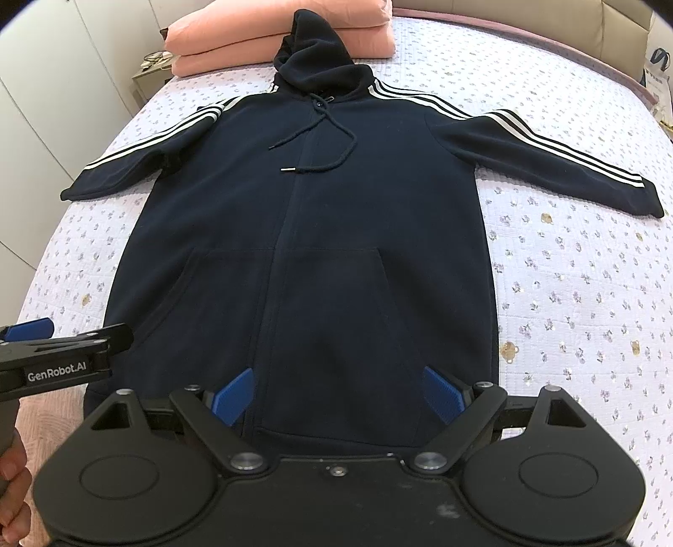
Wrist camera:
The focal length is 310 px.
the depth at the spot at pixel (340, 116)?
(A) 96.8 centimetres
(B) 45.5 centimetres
B
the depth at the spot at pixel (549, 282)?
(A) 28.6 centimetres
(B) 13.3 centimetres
A
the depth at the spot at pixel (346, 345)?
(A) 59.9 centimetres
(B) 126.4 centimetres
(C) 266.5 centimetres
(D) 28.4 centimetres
D
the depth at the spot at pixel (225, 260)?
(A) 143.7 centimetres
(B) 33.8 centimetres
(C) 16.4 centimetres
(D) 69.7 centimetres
B
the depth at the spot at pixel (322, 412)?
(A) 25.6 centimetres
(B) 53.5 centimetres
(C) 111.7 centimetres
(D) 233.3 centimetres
A
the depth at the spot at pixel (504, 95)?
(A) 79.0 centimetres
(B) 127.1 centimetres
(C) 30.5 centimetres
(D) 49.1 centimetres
D
